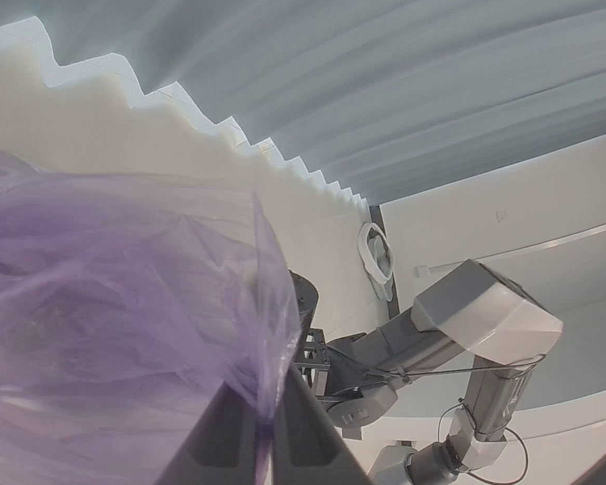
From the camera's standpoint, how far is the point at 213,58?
525 millimetres

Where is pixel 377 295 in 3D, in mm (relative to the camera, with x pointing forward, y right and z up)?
(1799, 502, -352)

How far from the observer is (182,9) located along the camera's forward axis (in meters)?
0.349

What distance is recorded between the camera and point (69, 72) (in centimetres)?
36.5

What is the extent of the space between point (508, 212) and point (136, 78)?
2.142 meters

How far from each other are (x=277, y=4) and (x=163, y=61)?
0.863 feet

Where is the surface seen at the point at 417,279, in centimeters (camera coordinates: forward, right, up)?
(193.9, 83.9, -27.1)

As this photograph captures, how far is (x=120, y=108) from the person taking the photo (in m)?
0.484

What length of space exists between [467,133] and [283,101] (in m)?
0.814

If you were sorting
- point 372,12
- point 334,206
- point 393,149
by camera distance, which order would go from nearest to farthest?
point 372,12, point 393,149, point 334,206

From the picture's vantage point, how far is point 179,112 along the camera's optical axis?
2.113 feet

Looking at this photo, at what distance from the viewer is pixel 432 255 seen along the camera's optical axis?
1.885 metres

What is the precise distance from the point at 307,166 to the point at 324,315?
64.2cm

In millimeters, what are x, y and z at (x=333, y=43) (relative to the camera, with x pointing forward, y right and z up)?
(493, 78, 419)

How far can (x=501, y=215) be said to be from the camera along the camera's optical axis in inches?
65.77

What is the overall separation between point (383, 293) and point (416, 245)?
439mm

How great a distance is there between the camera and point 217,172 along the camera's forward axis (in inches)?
29.46

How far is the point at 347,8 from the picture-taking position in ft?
1.416

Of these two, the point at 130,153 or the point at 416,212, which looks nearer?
the point at 130,153

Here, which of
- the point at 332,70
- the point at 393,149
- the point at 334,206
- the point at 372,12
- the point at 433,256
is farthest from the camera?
the point at 433,256

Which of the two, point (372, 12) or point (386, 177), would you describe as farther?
point (386, 177)

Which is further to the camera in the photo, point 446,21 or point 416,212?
point 416,212

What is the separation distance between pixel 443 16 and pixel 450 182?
57.17 inches
